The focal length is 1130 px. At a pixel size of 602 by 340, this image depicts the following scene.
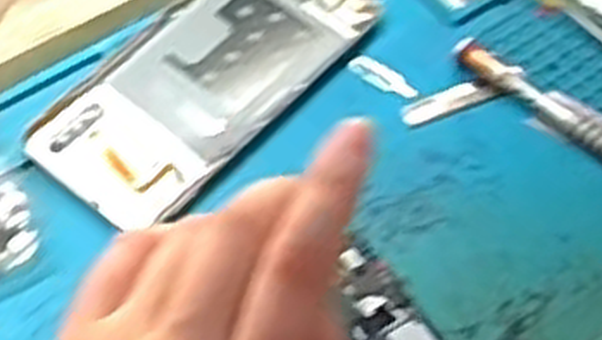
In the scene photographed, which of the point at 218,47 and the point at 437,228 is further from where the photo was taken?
the point at 218,47

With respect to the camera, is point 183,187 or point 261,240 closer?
point 261,240

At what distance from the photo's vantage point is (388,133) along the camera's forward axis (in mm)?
484

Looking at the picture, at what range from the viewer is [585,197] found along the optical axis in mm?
464

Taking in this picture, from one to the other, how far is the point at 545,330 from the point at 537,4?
163mm

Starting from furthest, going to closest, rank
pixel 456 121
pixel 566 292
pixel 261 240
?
pixel 456 121 → pixel 566 292 → pixel 261 240

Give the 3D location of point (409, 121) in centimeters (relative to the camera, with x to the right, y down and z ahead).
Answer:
(4.7, -2.1, 48.8)

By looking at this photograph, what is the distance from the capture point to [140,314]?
31.8cm

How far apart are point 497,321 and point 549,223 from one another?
1.98 inches

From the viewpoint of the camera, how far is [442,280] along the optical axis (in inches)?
17.48

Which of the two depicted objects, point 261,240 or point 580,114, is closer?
point 261,240

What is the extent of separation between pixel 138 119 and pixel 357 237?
0.108 m

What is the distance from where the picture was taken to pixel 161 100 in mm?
492

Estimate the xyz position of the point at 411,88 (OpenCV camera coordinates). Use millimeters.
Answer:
(48, -36, 498)

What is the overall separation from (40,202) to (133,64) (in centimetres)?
7.8

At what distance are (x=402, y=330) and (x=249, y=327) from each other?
0.134 metres

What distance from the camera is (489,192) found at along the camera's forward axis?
46.6 centimetres

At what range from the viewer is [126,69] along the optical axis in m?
0.501

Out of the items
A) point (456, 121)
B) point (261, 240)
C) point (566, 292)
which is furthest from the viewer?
point (456, 121)

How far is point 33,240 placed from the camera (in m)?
0.460

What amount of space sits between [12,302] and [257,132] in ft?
0.411

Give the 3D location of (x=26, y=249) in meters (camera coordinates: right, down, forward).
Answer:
(-0.112, 0.032, 0.459)

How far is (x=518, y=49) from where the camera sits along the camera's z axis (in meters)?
0.510
